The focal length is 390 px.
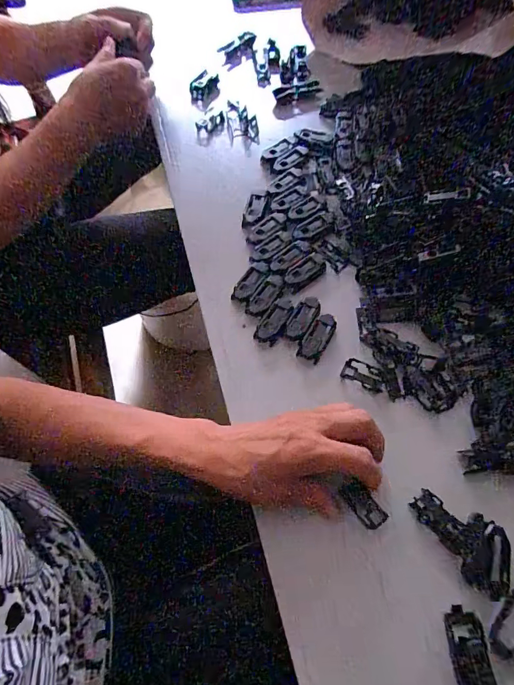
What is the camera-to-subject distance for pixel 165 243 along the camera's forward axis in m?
0.623

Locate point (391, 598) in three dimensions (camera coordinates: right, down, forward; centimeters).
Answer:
(10.2, 19.3, 27.4)

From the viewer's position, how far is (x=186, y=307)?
82.0cm

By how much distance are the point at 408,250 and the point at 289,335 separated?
145 millimetres

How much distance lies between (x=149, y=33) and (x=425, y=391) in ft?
1.782

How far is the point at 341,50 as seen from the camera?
2.247 feet

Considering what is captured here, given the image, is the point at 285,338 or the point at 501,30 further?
the point at 501,30

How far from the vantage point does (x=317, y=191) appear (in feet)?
1.563

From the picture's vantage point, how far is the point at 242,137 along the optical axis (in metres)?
0.534

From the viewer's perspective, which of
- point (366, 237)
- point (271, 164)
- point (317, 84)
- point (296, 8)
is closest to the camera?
point (366, 237)

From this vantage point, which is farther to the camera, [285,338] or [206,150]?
[206,150]

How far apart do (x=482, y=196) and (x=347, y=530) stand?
0.332 metres

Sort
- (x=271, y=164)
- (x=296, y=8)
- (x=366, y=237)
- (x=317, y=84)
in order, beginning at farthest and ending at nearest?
(x=296, y=8), (x=317, y=84), (x=271, y=164), (x=366, y=237)

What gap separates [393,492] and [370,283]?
202 millimetres

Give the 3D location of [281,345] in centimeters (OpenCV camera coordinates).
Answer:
(2.4, 0.4, 37.8)

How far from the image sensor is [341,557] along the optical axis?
290mm

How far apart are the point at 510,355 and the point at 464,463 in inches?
4.44

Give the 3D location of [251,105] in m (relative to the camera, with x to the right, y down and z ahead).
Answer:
(-0.006, -0.317, 0.567)

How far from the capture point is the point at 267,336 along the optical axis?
381 millimetres

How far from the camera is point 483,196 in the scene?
38.3 centimetres

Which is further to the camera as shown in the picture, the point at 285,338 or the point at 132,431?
the point at 285,338

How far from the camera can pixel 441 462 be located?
12.39 inches

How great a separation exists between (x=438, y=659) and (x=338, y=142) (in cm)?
53.4
